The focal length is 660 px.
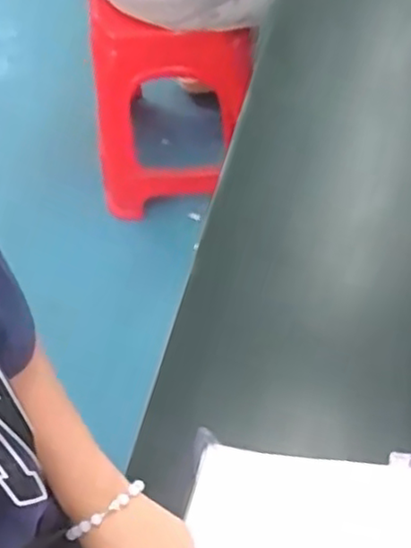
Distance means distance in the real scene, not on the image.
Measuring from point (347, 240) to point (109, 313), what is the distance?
1111 mm

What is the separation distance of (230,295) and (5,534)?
57.1 cm

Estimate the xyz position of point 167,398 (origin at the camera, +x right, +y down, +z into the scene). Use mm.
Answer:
(-52, 176, 908)

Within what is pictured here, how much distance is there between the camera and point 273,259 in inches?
33.52

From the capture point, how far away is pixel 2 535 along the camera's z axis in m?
0.339

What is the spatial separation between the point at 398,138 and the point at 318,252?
0.537ft

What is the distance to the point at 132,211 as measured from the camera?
1604 millimetres

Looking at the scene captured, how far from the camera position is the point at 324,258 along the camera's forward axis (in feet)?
2.714

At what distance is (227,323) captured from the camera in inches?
35.08

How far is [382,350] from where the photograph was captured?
82.4 cm

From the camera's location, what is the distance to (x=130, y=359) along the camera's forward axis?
1823 millimetres

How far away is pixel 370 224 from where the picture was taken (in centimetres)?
79.5

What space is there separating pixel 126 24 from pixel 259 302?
0.624 metres

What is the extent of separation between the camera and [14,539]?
1.119 ft

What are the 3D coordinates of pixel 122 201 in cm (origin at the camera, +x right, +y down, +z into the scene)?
(-18.8, -15.6, 159.3)

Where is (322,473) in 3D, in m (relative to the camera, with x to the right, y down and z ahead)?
(0.107, 0.182, 0.573)

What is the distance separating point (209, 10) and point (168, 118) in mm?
557
